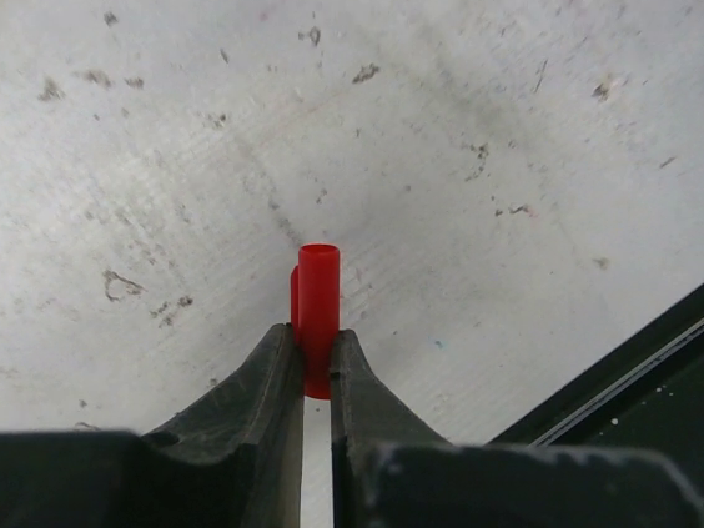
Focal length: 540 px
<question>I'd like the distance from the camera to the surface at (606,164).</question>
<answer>~22.6 cm</answer>
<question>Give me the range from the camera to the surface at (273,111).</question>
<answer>~20.1 cm</answer>
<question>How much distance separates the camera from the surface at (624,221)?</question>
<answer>~23.1 cm</answer>
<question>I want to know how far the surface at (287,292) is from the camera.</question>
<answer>~21.2 cm</answer>
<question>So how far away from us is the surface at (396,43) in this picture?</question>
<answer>~20.5 cm</answer>
